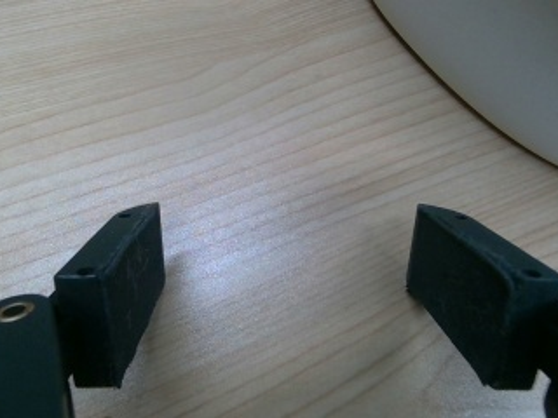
Which is farther from the spot the photo was taken from, the surface at x=164, y=274 or the surface at x=483, y=246?
Answer: The surface at x=164, y=274.
Judging from the image, how far is the surface at x=227, y=42 from the surface at x=483, y=246?
Answer: Roughly 125 millimeters.
Find which of the surface at x=91, y=286 and the surface at x=227, y=42 lies farther from the camera.
Answer: The surface at x=227, y=42.
Give me the direct distance from the surface at x=398, y=251 to the surface at x=164, y=274.
Answer: Roughly 66 millimeters.
